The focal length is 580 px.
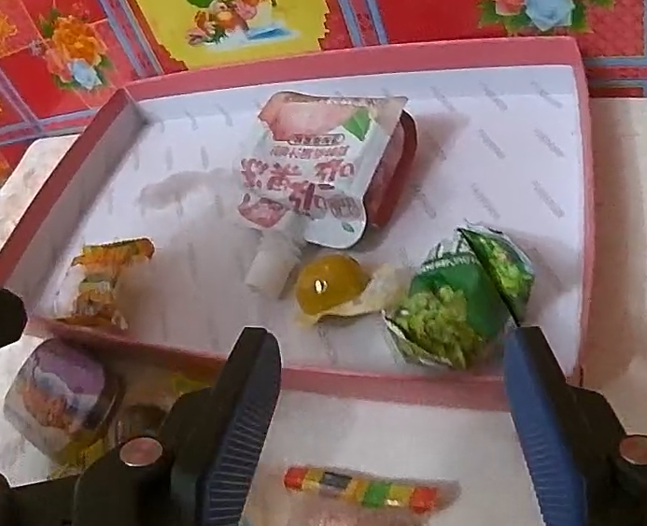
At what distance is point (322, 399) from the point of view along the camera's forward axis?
0.203 metres

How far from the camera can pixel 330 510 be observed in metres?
0.161

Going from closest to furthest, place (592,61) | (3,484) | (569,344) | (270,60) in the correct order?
(3,484)
(569,344)
(592,61)
(270,60)

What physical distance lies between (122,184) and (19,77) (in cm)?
14.8

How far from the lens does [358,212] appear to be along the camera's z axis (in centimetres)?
22.7

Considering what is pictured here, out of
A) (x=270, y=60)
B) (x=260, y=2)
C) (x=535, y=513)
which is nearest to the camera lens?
(x=535, y=513)

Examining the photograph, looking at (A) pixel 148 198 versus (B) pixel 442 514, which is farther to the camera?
(A) pixel 148 198

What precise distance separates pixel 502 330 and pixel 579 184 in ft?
0.289

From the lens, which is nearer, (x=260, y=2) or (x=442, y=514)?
(x=442, y=514)

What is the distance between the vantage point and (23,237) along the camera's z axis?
289 millimetres

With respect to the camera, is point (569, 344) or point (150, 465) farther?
point (569, 344)

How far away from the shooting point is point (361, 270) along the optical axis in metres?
0.212

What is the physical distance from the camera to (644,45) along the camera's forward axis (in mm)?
225

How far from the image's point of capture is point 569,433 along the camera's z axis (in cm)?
8.1

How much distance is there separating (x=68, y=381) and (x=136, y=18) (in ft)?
0.682

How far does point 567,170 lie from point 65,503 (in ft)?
0.724

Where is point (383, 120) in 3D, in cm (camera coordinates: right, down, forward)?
(2.5, -5.9, 23.4)

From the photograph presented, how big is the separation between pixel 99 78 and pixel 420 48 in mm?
219

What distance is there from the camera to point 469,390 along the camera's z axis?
0.163m

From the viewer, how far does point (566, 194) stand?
21.9 cm

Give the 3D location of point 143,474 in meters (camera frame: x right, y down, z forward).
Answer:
(-0.027, 0.031, 0.077)

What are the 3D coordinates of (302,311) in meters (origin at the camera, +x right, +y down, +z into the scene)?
(-0.009, 0.019, 0.230)

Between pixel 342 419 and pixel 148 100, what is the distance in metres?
0.250
